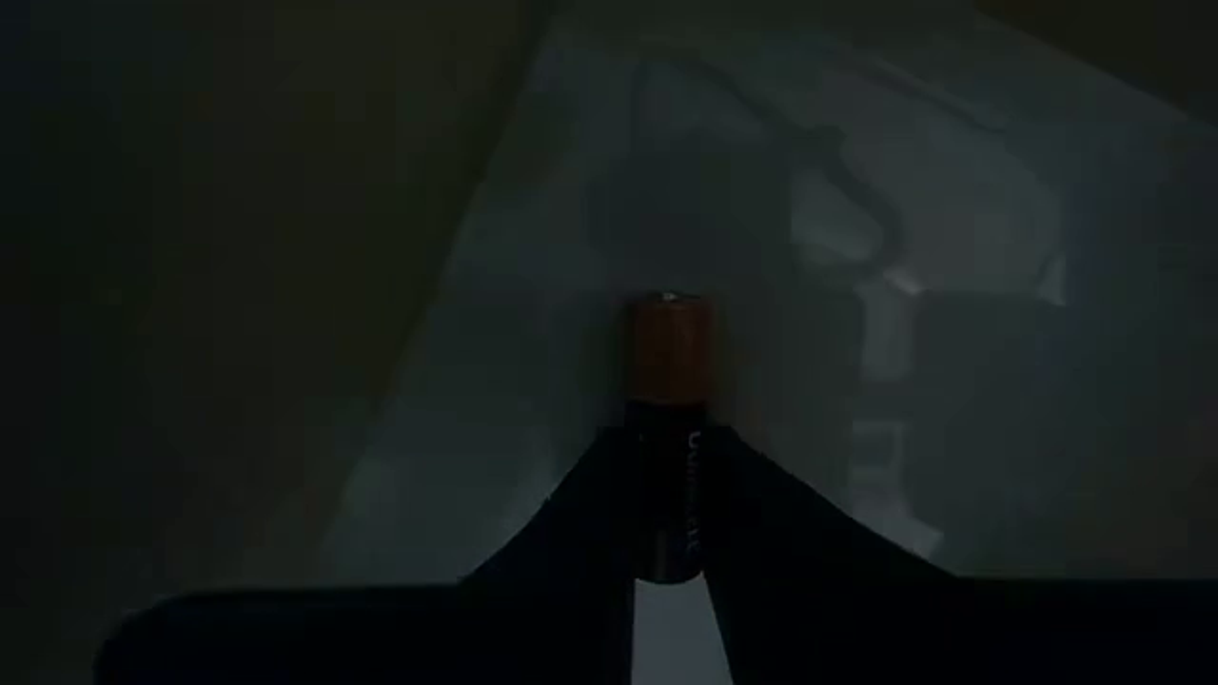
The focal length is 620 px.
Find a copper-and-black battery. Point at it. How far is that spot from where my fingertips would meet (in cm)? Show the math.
Where the fingertips would meet: at (670, 456), depth ≈ 11.0 cm
Copper-and-black battery: at (670, 314), depth ≈ 9.7 cm
Forward = object depth - fingertip depth = 9.7 - 11.0 = -1.3 cm
Right of the fingertips ≈ -0.1 cm
Down from the fingertips ≈ -2.4 cm
Straight-line distance = sqrt(forward^2 + right^2 + down^2) = sqrt((-1.3)^2 + (-0.1)^2 + (-2.4)^2) = 2.7 cm
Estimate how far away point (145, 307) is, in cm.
11.8
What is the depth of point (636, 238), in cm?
10.4
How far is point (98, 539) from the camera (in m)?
0.129
